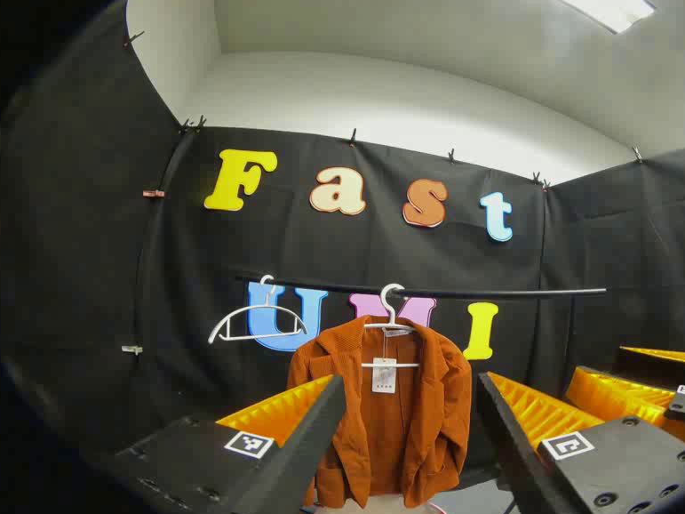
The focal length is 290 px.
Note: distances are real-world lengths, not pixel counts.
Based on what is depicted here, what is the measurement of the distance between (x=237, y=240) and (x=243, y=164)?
412 mm

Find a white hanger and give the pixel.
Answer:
[391,325]

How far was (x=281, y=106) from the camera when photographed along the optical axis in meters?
1.727

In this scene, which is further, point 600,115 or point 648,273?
point 600,115

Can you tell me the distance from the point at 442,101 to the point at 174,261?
2118 mm

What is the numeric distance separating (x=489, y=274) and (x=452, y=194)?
45.3 centimetres

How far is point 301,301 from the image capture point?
1107mm

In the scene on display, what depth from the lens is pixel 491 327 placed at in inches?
42.00

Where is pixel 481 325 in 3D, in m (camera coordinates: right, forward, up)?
(0.575, 1.072, -0.344)

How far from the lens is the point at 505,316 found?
3.469ft

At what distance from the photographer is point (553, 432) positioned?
67 millimetres

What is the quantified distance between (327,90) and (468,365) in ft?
6.963

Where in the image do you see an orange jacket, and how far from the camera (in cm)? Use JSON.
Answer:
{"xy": [386, 420], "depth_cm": 54.5}

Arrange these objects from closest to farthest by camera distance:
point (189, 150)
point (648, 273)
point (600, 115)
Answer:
point (648, 273) < point (189, 150) < point (600, 115)

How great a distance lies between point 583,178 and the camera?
0.905 meters

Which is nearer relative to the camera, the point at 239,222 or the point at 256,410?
the point at 256,410

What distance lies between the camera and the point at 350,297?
3.643 feet

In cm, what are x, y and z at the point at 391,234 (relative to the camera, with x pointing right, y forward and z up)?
(20.4, 117.8, 10.8)

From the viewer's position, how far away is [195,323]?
1.076m
